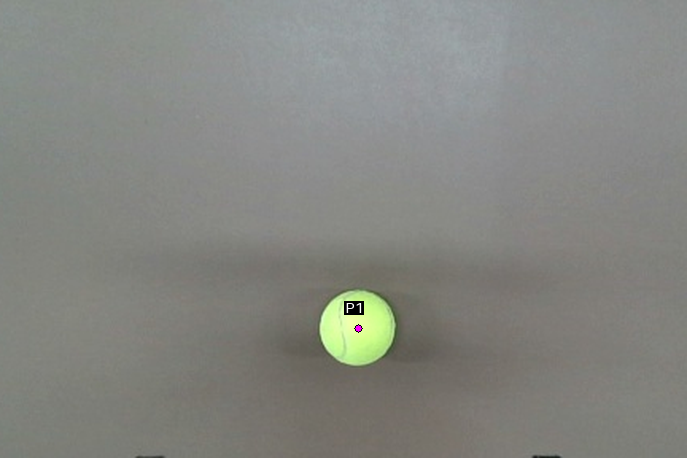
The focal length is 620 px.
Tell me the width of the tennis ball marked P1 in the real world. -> ~66 mm.
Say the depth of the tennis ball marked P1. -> ~503 mm.
